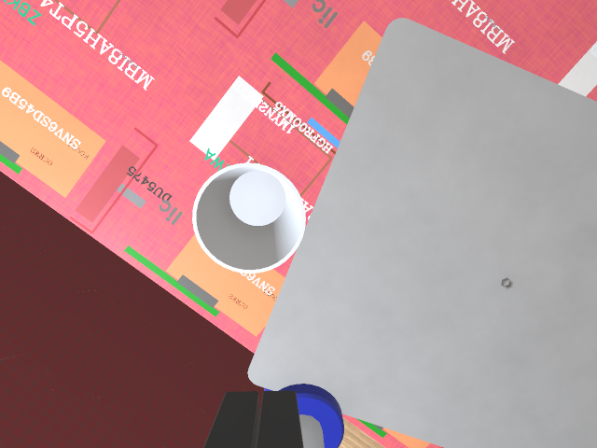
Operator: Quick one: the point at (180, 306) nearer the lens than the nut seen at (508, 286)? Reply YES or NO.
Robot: NO.
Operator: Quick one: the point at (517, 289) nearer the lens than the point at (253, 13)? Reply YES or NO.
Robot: NO.
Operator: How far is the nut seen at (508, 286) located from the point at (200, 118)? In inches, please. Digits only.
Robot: 13.8
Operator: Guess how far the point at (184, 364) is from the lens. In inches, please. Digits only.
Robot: 34.2
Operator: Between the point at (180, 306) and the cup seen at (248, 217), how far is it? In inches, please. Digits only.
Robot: 26.9
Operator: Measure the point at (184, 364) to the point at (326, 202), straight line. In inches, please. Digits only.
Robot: 23.1
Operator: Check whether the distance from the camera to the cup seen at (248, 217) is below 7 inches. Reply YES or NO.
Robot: NO.
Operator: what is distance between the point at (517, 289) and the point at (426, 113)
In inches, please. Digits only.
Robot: 8.2
